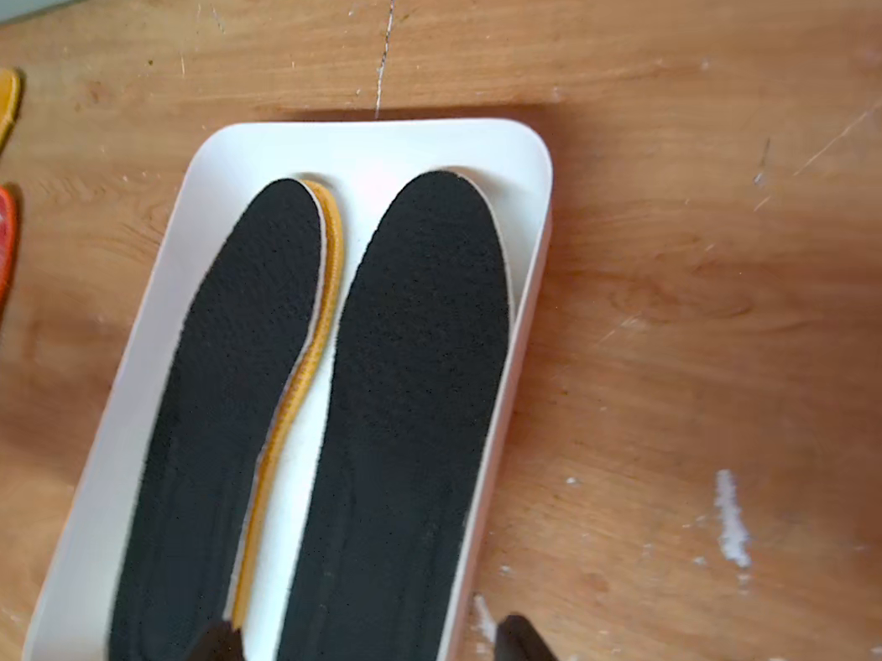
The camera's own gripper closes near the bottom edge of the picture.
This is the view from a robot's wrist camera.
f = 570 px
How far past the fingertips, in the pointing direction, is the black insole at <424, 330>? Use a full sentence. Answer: The black insole at <424, 330> lies ahead of the gripper tips, along the gripper axis, by 5.6 inches.
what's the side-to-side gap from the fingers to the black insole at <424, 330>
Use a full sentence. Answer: The TCP must translate sideways to align with the black insole at <424, 330>, by 0.9 inches right.
